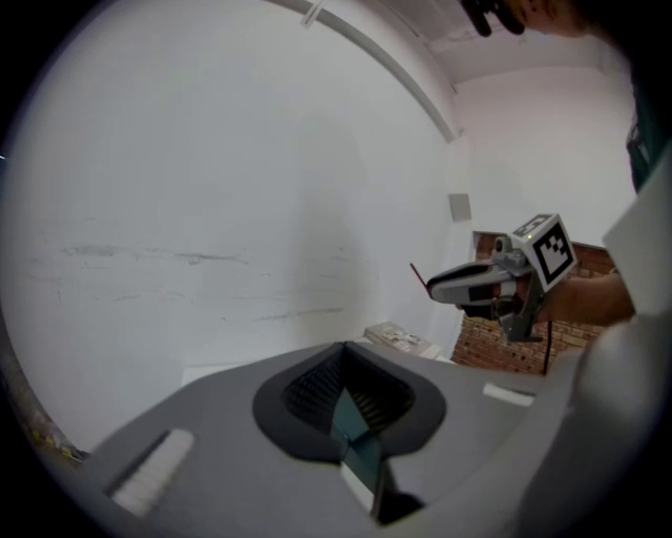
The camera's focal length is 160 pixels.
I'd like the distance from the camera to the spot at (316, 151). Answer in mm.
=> 385 mm
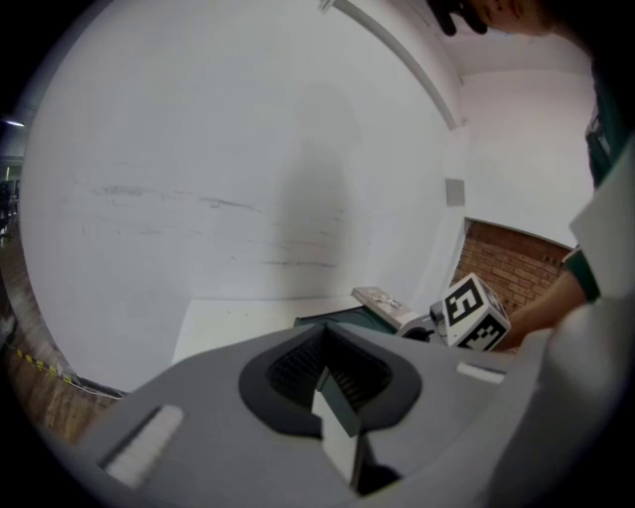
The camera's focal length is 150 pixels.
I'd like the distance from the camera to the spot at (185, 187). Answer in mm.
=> 276 mm
